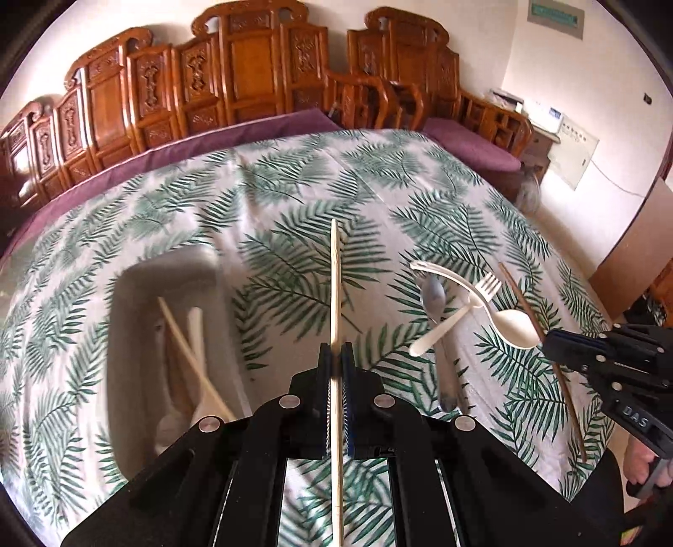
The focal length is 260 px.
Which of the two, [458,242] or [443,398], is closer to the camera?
[443,398]

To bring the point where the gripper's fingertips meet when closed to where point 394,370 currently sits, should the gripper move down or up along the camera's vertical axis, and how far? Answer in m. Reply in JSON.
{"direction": "down", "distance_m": 0.039}

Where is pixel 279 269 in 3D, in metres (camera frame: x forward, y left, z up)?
(0.279, 0.063, 0.018)

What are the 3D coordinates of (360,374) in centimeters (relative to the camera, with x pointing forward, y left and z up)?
(9.6, -0.9, -3.4)

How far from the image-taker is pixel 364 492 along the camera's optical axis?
15.2 centimetres

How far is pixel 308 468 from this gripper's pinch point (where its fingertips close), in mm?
111

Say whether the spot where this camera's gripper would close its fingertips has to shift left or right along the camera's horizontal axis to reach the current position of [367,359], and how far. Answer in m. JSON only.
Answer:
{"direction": "right", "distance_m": 0.028}

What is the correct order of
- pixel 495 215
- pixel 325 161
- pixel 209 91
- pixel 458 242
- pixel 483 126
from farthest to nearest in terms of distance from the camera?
1. pixel 483 126
2. pixel 209 91
3. pixel 325 161
4. pixel 495 215
5. pixel 458 242

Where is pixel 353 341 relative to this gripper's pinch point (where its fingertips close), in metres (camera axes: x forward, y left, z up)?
(0.103, -0.016, -0.016)

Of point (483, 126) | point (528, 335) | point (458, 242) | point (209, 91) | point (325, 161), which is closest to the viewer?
point (528, 335)

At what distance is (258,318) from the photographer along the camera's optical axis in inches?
9.49

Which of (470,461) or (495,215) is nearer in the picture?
(470,461)

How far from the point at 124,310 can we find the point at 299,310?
0.183 metres

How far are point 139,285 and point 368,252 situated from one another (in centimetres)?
26.3

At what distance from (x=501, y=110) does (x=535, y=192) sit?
2.201 feet

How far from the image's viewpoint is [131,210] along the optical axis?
34.6 cm

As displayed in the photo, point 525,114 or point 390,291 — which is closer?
point 390,291

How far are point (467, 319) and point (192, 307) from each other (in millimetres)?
290

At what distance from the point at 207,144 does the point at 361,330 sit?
911 mm

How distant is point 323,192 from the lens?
1.231 feet

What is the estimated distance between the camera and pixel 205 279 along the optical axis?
0.254 m

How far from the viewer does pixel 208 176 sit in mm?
404

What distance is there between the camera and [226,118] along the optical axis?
87.8 cm

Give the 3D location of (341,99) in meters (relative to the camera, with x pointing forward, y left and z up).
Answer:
(0.840, -0.021, 0.750)

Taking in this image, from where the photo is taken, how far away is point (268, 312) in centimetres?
24.5

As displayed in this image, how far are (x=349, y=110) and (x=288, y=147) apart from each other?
50.9cm

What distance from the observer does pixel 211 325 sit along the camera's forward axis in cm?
22.9
